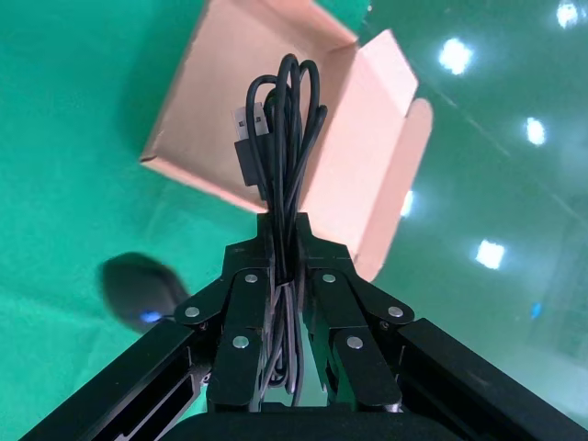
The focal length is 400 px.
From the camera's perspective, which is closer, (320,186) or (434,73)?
(320,186)

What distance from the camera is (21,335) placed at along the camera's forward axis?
1.174 feet

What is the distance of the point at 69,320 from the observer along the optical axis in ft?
1.25

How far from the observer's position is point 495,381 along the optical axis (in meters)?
0.08

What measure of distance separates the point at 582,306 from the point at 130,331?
1.03m

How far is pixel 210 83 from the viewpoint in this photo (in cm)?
42.7

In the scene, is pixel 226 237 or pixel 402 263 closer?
pixel 226 237

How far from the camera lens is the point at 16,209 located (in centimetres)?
34.4

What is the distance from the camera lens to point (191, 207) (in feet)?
1.43

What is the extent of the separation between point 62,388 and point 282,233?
0.37m

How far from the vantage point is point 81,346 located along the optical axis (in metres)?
0.39

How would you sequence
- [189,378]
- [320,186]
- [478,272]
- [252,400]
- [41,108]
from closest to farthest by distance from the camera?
[252,400]
[189,378]
[41,108]
[320,186]
[478,272]

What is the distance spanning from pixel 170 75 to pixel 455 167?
0.47 metres

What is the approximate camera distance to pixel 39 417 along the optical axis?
37.5 cm

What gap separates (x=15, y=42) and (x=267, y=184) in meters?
0.33

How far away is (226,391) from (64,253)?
1.196 ft

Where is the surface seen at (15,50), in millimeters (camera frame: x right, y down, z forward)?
(-243, -149, 328)

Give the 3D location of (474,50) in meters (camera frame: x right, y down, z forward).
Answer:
(0.285, -0.271, 0.662)

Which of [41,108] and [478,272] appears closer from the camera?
[41,108]

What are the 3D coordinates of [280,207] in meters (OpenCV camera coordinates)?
(-0.005, -0.005, 0.141)

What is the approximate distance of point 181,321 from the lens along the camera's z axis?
9.5cm

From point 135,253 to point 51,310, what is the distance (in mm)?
96

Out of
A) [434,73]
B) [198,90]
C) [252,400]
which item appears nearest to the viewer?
[252,400]
